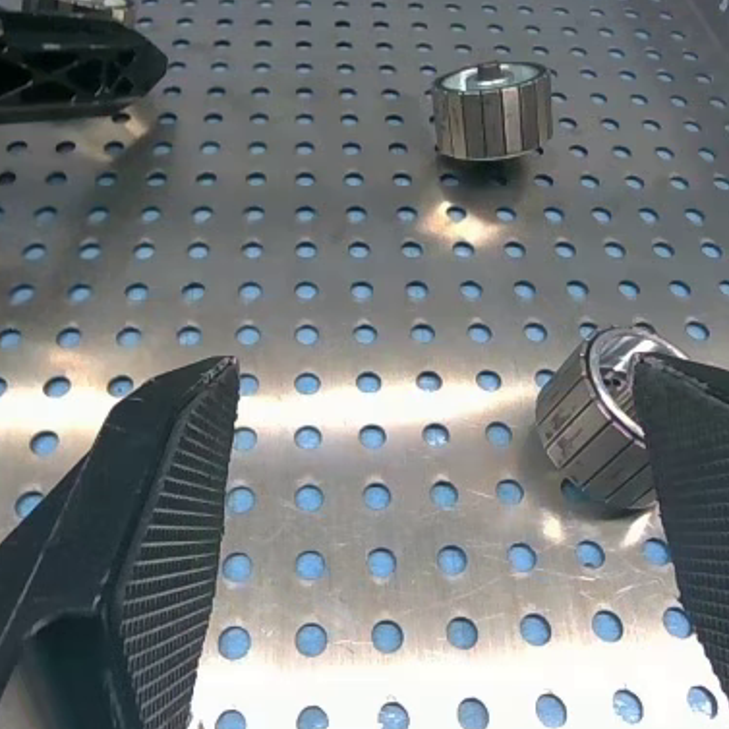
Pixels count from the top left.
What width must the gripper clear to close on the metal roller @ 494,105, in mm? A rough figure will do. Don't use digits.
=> thirty-six millimetres
